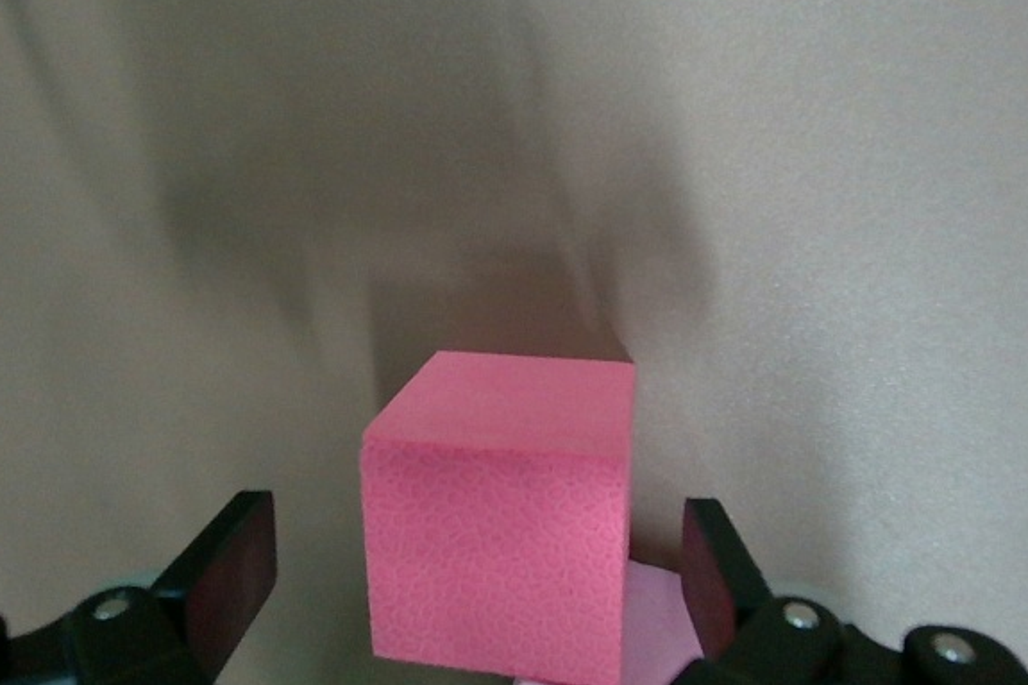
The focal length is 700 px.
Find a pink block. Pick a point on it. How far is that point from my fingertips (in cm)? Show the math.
Where the fingertips would meet: at (480, 532), depth ≈ 16.4 cm
Pink block: at (496, 460), depth ≈ 15.2 cm
Forward = object depth - fingertip depth = 15.2 - 16.4 = -1.2 cm
Right of the fingertips ≈ 0.4 cm
Down from the fingertips ≈ -2.0 cm
Straight-line distance = sqrt(forward^2 + right^2 + down^2) = sqrt((-1.2)^2 + 0.4^2 + (-2.0)^2) = 2.4 cm
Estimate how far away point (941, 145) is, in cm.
17.7
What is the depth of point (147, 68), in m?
0.211
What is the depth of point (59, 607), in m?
0.262
